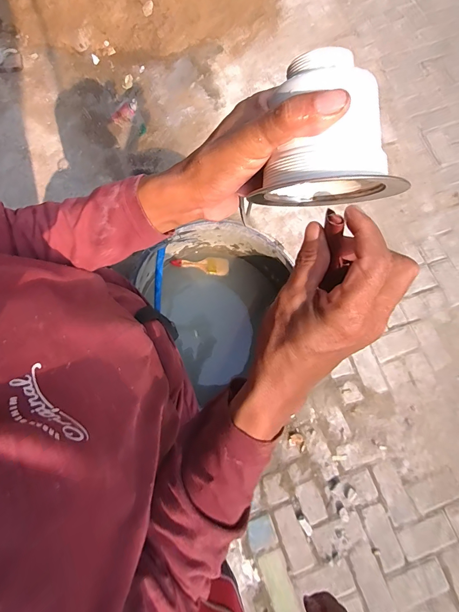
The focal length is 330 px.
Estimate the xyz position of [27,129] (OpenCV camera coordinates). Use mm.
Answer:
(-1029, -902, 1399)

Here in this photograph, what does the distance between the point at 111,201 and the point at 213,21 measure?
208.5 centimetres

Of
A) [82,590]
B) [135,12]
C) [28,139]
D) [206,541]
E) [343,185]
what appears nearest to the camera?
[82,590]

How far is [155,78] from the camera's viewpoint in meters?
1.638

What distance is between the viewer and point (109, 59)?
162.2cm

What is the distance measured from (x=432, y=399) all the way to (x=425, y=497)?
1.197 ft

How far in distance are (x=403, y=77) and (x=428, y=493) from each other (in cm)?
203.0

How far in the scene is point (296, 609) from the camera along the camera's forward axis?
139.3 cm

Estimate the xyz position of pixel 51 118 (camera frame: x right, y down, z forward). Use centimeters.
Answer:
(-93.9, -99.4, 146.2)

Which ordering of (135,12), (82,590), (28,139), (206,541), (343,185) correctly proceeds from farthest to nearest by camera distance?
1. (135,12)
2. (28,139)
3. (206,541)
4. (343,185)
5. (82,590)

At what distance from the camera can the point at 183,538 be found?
1.059ft

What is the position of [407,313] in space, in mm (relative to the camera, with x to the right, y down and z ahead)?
(781, -11, 1699)

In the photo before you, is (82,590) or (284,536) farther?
(284,536)

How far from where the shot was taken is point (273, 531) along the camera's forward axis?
1431 mm

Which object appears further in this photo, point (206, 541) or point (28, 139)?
point (28, 139)

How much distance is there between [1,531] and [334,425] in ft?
4.987

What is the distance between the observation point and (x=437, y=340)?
1672mm

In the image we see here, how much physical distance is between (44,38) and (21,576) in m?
2.312

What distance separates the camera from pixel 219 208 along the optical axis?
0.272m

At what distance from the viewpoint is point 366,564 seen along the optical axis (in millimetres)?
1541

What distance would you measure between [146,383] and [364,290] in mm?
250

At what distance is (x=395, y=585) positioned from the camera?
1.536 metres
